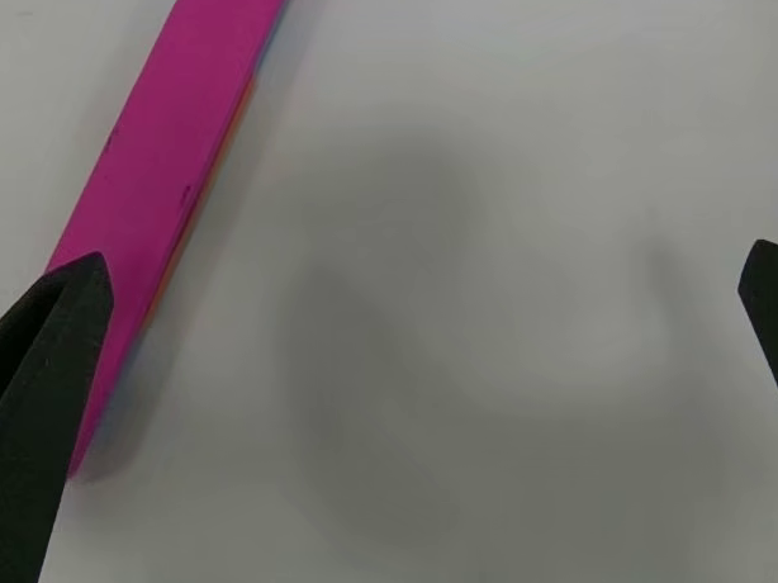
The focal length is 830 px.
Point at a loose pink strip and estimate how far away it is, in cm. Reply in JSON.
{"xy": [179, 146], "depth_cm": 16.2}
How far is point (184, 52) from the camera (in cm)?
16.8
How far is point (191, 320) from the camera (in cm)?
16.8
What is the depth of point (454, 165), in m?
0.182
